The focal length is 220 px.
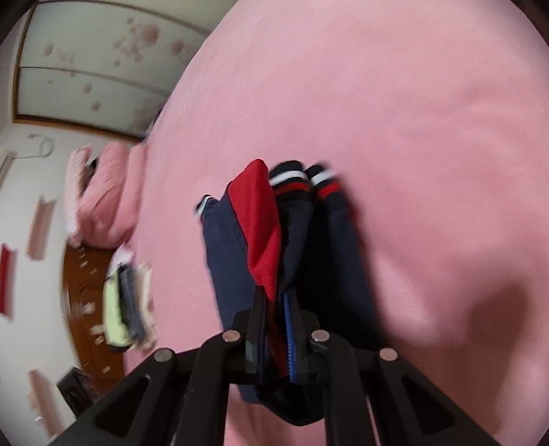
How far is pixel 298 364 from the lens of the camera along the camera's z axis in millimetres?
62

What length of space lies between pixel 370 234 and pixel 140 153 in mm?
1512

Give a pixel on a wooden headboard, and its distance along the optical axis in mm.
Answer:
[88, 293], 1011 mm

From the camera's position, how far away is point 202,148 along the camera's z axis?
452 mm

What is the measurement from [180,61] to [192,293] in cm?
195.8

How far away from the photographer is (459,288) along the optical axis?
0.096 metres

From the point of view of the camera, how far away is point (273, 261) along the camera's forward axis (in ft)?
0.359

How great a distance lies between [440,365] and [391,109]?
0.653ft

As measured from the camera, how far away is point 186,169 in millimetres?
503

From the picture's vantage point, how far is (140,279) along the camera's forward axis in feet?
2.123

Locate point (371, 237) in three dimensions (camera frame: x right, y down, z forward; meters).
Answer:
(0.069, 0.010, 0.148)

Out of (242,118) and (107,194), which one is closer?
(242,118)

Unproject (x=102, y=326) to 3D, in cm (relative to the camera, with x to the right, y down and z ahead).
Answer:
(-109.9, 64.3, 98.4)

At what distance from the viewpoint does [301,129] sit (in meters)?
0.236

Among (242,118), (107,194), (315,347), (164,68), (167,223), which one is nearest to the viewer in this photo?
(315,347)

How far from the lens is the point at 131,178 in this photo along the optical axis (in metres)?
1.132

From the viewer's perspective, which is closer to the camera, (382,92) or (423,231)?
(423,231)

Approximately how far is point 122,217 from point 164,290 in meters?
0.836

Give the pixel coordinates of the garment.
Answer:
(236, 246)
